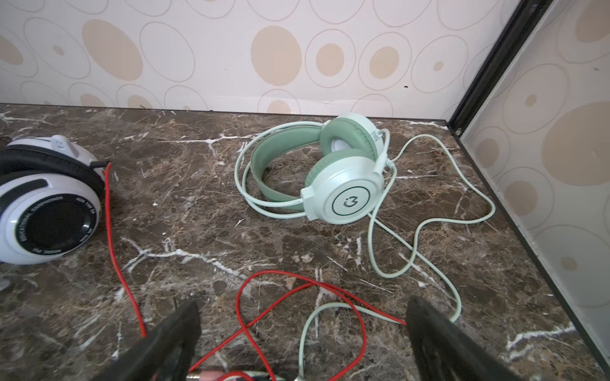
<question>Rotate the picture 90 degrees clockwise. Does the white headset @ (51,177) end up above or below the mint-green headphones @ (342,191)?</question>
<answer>above</answer>
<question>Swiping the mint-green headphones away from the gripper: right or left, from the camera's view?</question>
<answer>right</answer>
